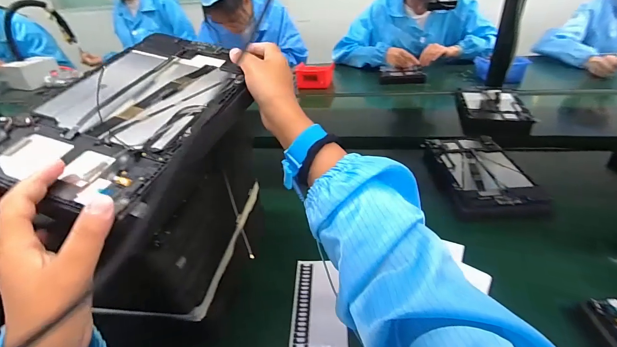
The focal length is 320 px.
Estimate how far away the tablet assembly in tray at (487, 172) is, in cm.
63.7
